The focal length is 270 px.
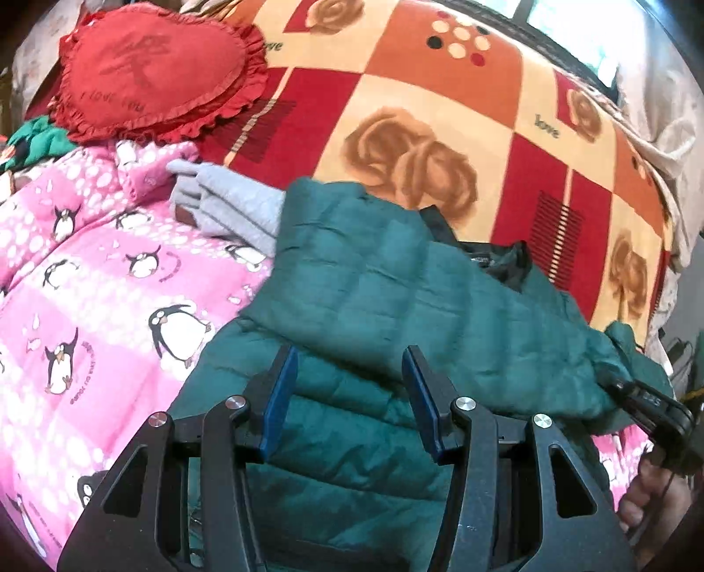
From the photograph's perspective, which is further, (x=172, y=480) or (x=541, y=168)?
(x=541, y=168)

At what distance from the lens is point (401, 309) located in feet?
0.632

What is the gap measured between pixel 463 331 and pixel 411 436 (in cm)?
8.8

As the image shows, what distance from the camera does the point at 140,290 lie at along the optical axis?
0.643 ft

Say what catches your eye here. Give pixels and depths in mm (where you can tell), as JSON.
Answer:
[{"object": "grey folded garment", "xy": [232, 203], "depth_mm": 284}, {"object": "pink penguin blanket", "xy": [97, 286]}, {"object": "dark green quilted jacket", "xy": [396, 299], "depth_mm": 197}, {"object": "red heart cushion", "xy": [154, 71]}]

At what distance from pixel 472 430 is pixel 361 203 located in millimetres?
245

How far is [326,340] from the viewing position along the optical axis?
0.172 m

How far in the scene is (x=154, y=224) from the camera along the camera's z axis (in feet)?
0.940

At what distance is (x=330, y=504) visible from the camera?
107 millimetres

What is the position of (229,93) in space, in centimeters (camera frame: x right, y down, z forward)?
(-20.7, -33.9, 34.8)

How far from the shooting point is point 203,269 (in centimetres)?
24.5

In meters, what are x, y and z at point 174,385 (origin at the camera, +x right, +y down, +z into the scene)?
(-0.119, 0.066, 0.149)

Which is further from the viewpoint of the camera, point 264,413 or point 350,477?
point 350,477

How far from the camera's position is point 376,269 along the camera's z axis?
0.210 metres

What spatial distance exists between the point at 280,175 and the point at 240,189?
0.089 metres

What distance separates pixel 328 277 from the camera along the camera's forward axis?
0.656 ft

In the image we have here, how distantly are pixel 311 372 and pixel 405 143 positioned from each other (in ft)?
1.102

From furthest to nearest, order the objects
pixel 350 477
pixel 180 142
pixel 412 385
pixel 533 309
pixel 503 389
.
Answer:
pixel 180 142, pixel 533 309, pixel 503 389, pixel 350 477, pixel 412 385
